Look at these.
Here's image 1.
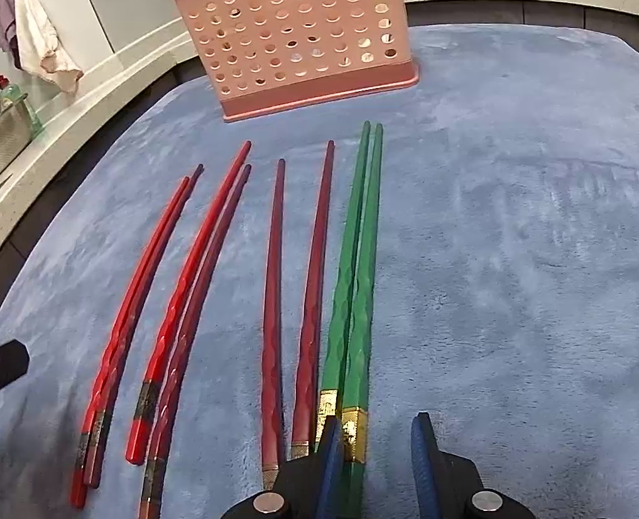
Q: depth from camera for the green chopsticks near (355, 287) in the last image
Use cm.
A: Depth: 16.9 cm.
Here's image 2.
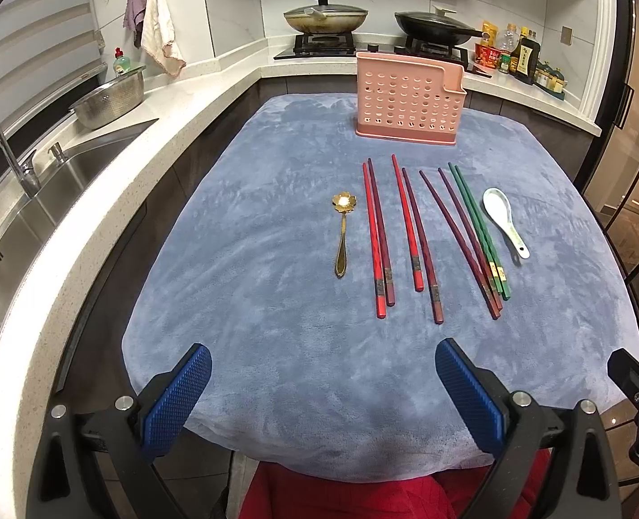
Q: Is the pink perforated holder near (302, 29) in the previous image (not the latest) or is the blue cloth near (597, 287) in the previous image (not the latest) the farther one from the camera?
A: The more distant is the pink perforated holder.
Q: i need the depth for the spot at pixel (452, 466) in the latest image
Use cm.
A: 16.8 cm.
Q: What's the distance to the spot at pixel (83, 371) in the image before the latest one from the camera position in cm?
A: Looks like 19.4 cm.
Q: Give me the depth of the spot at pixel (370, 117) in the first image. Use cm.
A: Looks like 27.8 cm.
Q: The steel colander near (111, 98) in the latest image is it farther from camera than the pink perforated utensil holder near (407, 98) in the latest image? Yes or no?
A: yes
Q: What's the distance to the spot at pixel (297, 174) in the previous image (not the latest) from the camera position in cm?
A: The depth is 24.8 cm.
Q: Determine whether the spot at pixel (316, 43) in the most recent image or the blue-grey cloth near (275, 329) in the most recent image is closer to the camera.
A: That's the blue-grey cloth near (275, 329) in the most recent image.
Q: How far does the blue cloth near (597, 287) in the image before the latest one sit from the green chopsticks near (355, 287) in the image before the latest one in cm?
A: Straight line: 10.5 cm.
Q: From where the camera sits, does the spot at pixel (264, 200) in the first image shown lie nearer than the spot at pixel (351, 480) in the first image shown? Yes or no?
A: no
